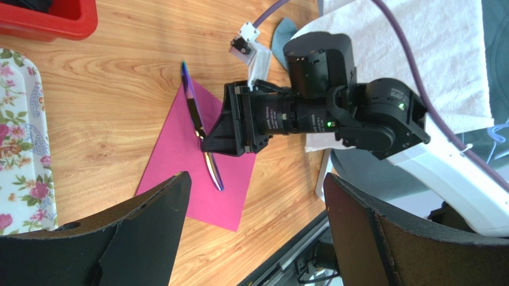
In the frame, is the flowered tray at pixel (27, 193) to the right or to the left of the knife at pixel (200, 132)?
left

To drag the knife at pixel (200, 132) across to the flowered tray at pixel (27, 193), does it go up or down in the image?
down

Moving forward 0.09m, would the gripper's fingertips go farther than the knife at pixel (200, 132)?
no

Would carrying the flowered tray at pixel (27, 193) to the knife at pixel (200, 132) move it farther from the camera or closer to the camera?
farther

